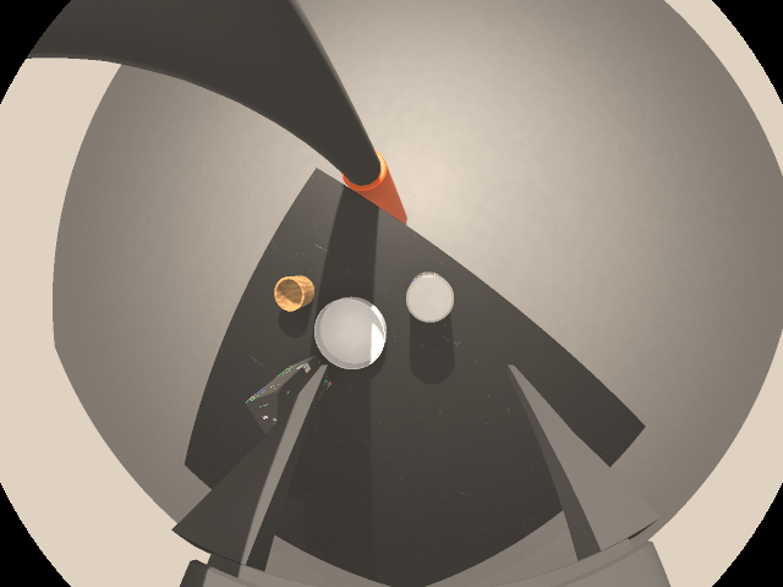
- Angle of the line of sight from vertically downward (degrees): 10°
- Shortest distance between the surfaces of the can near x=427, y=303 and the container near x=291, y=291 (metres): 0.19 m
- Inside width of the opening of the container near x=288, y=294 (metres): 0.06 m
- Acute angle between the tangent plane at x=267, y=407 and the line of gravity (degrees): 90°
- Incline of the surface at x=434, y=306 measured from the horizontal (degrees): 0°
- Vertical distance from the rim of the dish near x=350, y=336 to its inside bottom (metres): 0.03 m
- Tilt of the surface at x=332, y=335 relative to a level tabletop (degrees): 0°
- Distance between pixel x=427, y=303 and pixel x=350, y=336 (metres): 0.20 m
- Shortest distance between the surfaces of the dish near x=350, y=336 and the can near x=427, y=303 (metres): 0.07 m
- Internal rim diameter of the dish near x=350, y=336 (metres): 0.14 m
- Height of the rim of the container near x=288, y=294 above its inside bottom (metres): 0.05 m
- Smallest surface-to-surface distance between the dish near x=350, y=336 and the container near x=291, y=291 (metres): 0.03 m
